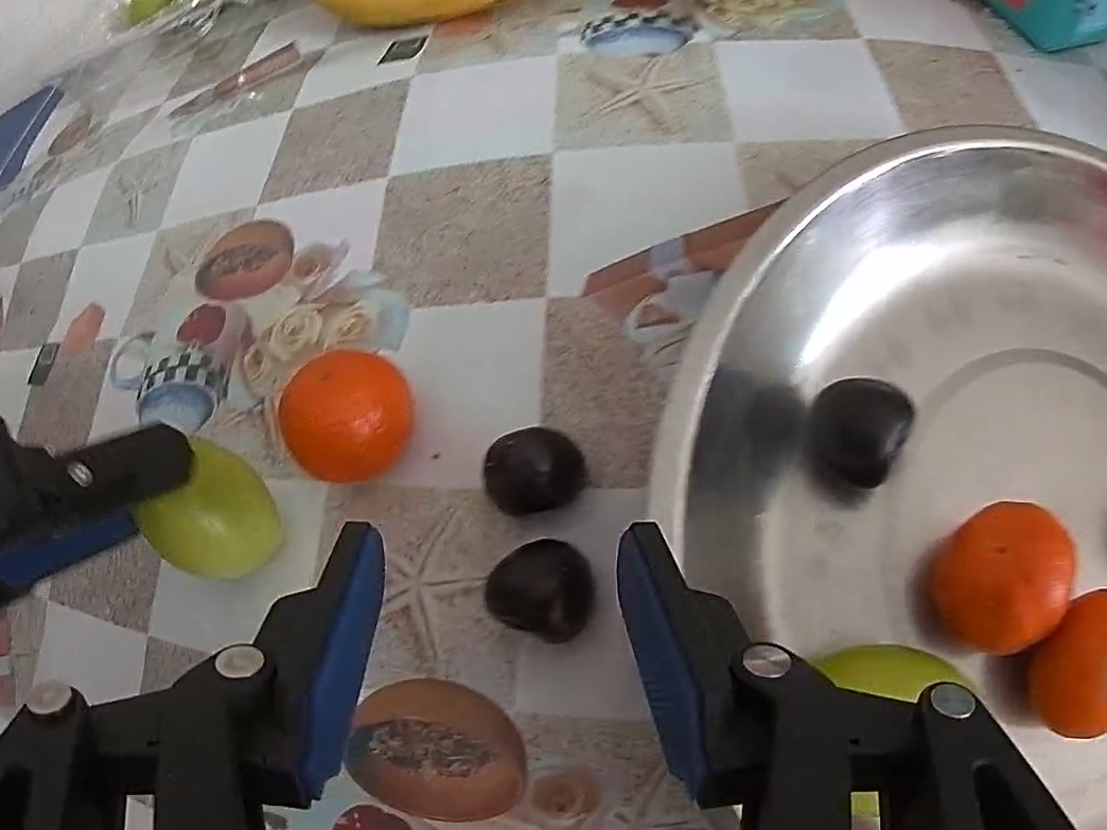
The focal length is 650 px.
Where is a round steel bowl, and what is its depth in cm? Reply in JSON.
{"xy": [1041, 402], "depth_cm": 14.1}
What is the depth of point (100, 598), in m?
0.21
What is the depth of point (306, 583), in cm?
18.7
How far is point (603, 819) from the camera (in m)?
0.13
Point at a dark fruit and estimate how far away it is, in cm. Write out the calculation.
Location: (541, 588)
Edge pixels: (494, 568), (593, 606)
Span in the image = √((593 - 494)² + (606 - 568)²) = 106 px
True span ≈ 2.6 cm
Depth = focal length · true span / span in the image = 650 · 2.6 / 106 = 15.9 cm
